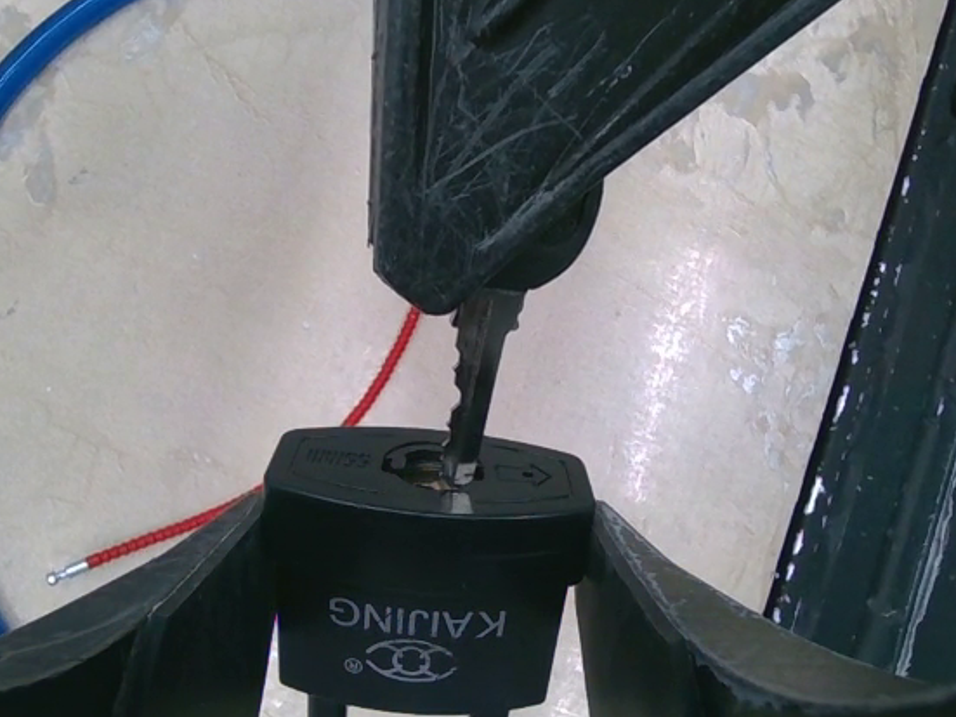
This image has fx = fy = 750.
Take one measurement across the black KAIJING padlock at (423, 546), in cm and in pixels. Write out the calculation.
Physical size ≈ 5.1 cm
Edge pixels: (403, 713), (437, 433)
Apparent size = √((437 - 403)² + (713 - 433)²) = 282 px
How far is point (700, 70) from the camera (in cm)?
8.9
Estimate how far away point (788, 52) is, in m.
0.365
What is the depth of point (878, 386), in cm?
35.0
